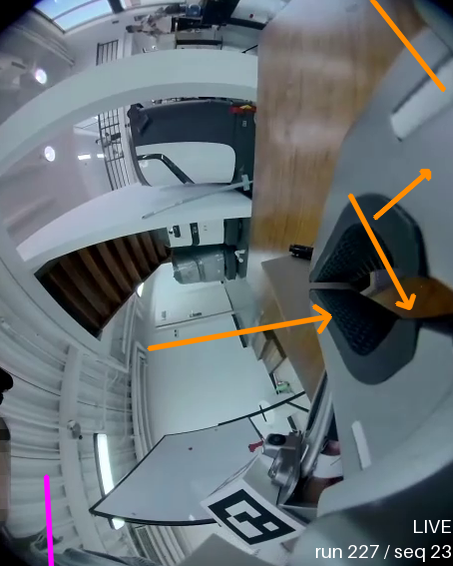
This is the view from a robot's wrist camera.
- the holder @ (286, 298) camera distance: 0.14 m.
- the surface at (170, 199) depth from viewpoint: 1.19 m.
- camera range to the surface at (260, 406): 1.95 m.
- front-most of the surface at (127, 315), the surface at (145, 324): The surface at (127, 315).
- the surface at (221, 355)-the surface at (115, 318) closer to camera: The surface at (115, 318).
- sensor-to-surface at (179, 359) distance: 2.72 m.
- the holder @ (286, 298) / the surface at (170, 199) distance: 1.39 m.
